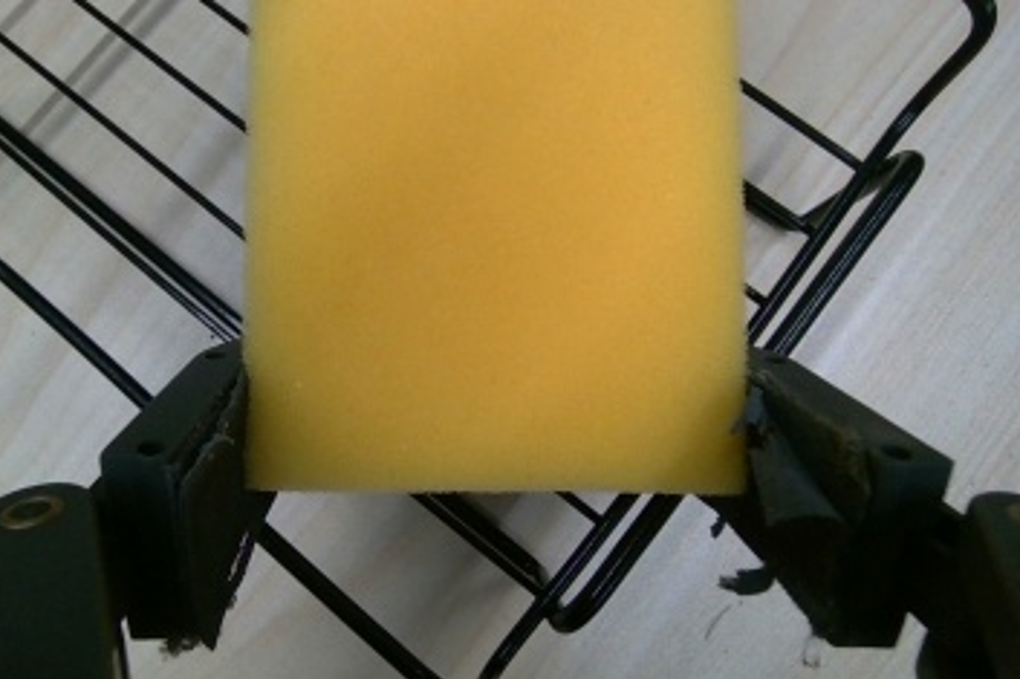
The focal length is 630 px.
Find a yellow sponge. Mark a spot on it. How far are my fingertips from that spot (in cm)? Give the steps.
Where the fingertips would meet: at (484, 388), depth: about 11.4 cm
Yellow sponge: at (495, 339), depth: about 7.6 cm
Ahead = object depth - fingertip depth = 7.6 - 11.4 = -3.8 cm
Right of the fingertips: about -0.2 cm
Down from the fingertips: about -0.8 cm
Straight-line distance = sqrt(ahead^2 + right^2 + down^2) = sqrt((-3.8)^2 + (-0.2)^2 + (-0.8)^2) = 3.9 cm
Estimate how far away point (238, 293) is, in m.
0.17
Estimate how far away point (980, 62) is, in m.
0.16
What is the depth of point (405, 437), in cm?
7.6
